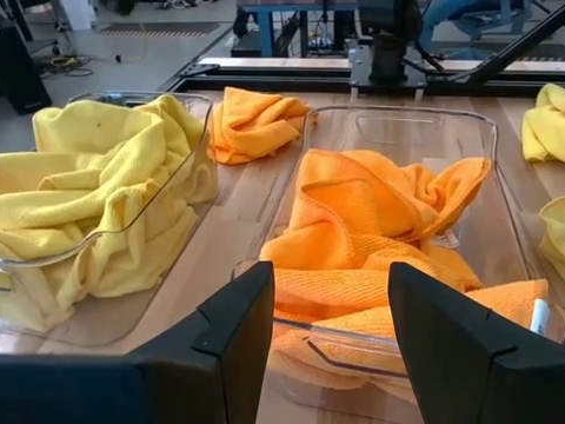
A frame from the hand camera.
Question: Would the spot at (72, 112) be more than 20cm from the camera in this shot?
Answer: yes

Question: How far away does the spot at (55, 110) sit from the point where this was shot?
Answer: 36.9cm

Question: Tell me how far into the scene the spot at (288, 104) sits, measured from the camera.
Answer: 54.6cm

Question: How far into the scene is the spot at (64, 55), counting from the camera?
Answer: 379.9cm

Question: Please verify whether the lens is less than 24cm from the spot at (238, 131).
Answer: no

